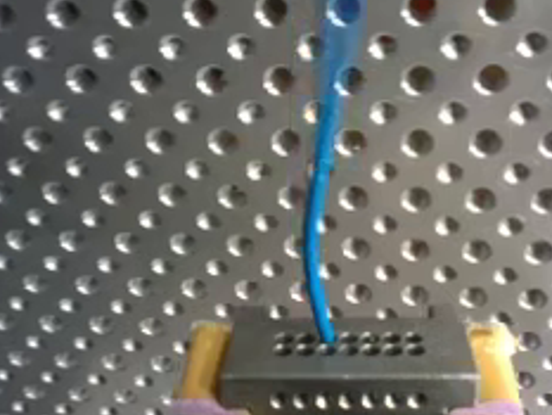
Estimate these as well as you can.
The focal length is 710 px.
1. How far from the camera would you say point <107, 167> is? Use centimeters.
About 24 cm.
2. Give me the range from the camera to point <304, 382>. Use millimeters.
About 113 mm.
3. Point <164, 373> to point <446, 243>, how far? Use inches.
About 5 in.
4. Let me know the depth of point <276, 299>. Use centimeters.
About 26 cm.
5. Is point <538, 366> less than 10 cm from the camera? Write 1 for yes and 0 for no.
0
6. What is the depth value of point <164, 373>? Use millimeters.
About 289 mm.
